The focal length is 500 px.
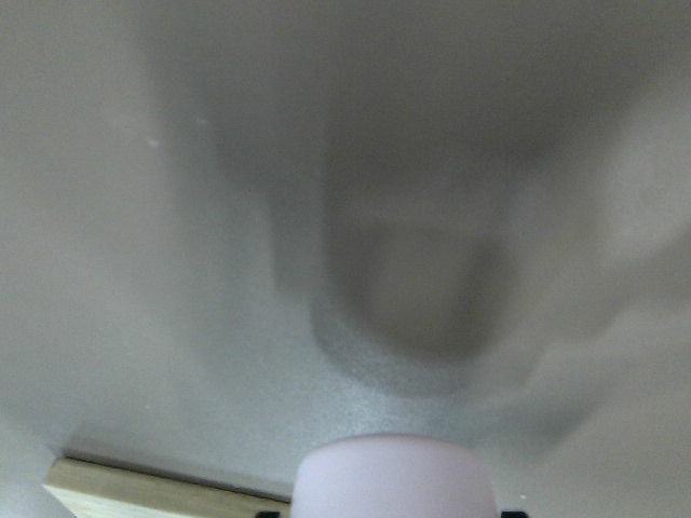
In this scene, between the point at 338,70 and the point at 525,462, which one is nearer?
the point at 338,70

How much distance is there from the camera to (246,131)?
11.0 centimetres

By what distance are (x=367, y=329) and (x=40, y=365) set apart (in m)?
0.151

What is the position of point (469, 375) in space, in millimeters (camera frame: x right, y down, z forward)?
(40, 38, 161)

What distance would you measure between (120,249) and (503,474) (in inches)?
6.76

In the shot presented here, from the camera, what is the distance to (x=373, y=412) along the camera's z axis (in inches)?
7.49

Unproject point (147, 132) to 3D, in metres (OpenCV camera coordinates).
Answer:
(-0.046, -0.029, 0.115)

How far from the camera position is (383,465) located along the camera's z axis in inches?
5.13

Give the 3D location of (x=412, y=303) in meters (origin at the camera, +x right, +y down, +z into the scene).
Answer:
(0.019, 0.013, 0.142)

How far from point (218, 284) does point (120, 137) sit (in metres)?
0.051

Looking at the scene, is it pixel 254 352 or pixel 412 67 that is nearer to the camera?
pixel 412 67

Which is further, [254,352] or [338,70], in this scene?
[254,352]

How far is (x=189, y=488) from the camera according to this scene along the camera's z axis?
0.278 meters

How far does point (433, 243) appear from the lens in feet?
0.407

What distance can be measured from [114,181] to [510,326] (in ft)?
0.372

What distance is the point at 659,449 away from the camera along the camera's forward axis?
173 mm

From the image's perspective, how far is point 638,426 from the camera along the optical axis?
16.6 centimetres

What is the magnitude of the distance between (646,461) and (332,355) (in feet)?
0.399

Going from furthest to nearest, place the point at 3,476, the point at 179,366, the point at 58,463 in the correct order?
1. the point at 3,476
2. the point at 58,463
3. the point at 179,366

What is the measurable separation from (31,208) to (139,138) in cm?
5.0

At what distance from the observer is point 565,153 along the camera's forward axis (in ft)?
0.331

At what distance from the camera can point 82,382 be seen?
0.713 feet

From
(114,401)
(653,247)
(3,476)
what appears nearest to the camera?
(653,247)
